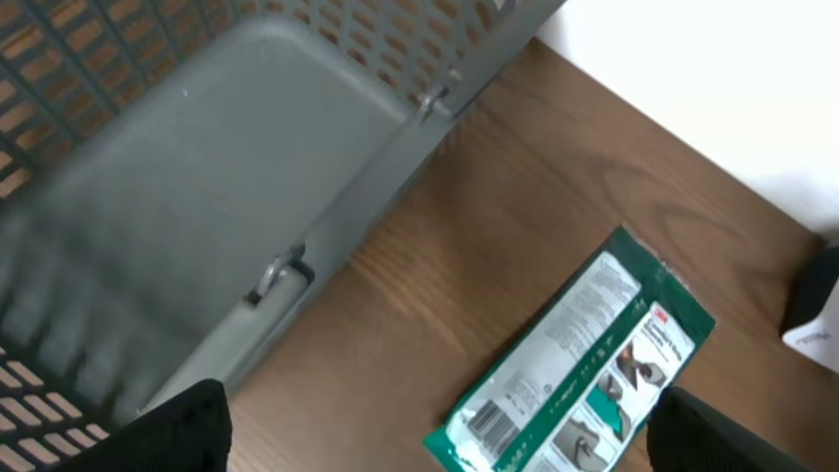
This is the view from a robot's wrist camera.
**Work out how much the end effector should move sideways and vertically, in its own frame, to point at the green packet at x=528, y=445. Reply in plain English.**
The gripper should go 6.8 centimetres right and 27.0 centimetres down.

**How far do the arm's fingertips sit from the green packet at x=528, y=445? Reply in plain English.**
Close to 36.2 centimetres.

